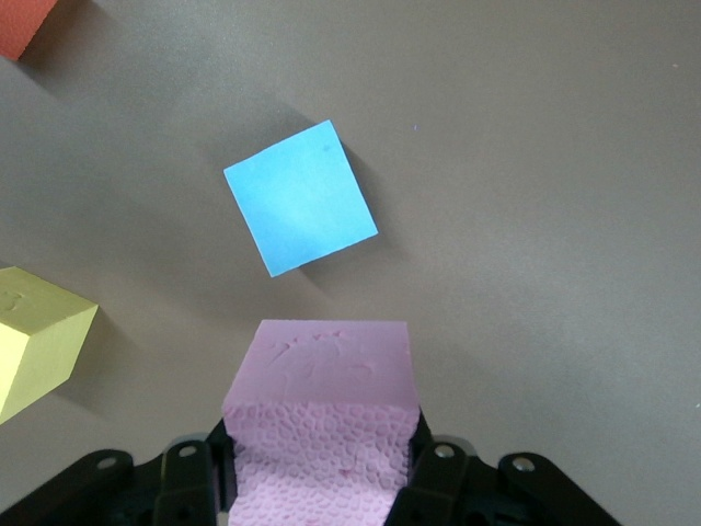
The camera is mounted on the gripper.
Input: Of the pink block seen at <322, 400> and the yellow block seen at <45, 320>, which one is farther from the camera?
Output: The yellow block is the farther one.
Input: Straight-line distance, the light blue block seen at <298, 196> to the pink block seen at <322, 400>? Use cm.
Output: About 11.8 centimeters, straight-line.
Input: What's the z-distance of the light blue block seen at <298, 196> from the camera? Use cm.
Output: I'd estimate 21.3 centimeters.
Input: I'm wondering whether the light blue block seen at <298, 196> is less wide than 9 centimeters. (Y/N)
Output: Y.
